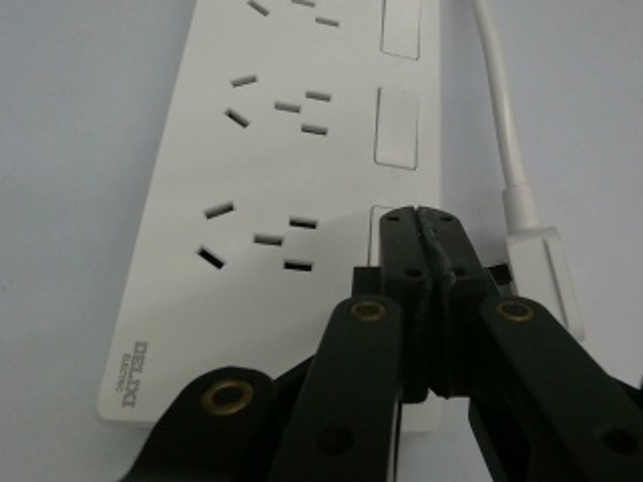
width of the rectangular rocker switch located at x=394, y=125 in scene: 14mm
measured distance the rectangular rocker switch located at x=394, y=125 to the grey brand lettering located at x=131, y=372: 103mm
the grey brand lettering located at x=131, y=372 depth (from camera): 105mm
